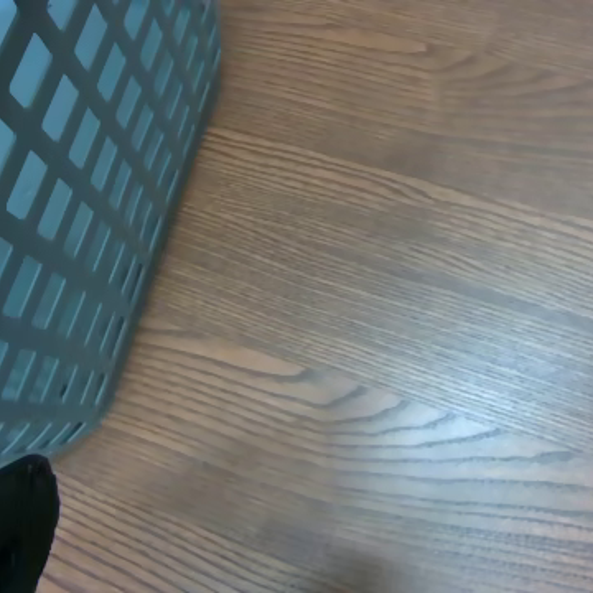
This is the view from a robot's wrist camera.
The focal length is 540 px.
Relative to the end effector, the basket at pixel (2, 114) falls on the left.
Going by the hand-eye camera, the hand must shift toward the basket up.
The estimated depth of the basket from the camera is 18.6 cm.
